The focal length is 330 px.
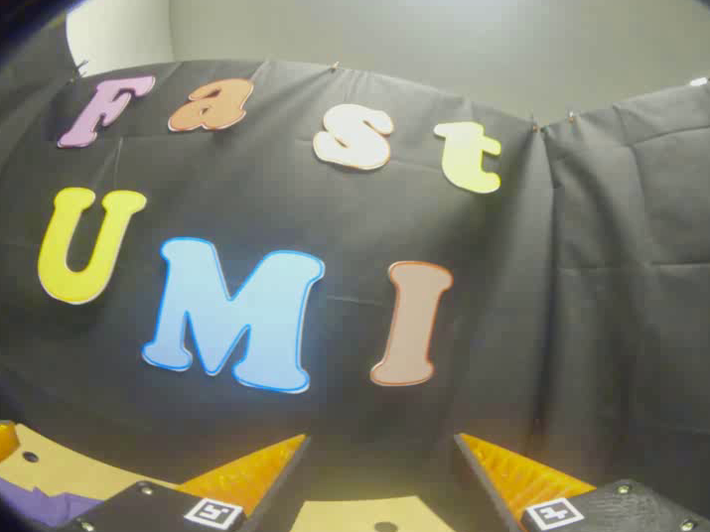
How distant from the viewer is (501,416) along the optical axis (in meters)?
0.665

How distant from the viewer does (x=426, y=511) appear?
55.4 centimetres

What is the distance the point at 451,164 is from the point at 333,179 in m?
0.347

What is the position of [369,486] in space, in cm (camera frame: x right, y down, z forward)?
(1.8, 60.5, 60.1)

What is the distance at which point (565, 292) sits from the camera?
28.31 inches

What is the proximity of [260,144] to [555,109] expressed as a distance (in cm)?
117.5

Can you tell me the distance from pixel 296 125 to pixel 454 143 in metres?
0.459

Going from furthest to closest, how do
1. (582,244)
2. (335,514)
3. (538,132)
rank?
(538,132) > (582,244) > (335,514)

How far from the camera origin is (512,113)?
1012 millimetres

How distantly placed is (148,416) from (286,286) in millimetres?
455

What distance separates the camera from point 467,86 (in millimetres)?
1001

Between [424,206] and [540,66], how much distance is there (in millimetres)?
995

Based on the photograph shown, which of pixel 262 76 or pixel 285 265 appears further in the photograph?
pixel 262 76

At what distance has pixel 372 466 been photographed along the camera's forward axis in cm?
61.2

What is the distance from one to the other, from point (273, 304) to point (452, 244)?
45.1cm

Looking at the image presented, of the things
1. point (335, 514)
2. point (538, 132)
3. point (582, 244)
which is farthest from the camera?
point (538, 132)

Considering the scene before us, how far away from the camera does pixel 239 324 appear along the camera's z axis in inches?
23.09

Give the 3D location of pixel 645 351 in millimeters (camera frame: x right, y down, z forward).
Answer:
(634, 200, 456)

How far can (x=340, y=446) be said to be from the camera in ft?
1.966

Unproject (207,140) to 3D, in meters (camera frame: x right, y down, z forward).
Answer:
(-0.383, -0.366, 0.694)

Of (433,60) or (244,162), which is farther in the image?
(433,60)

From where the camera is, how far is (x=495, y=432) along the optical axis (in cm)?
65.3

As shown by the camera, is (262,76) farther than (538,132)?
No
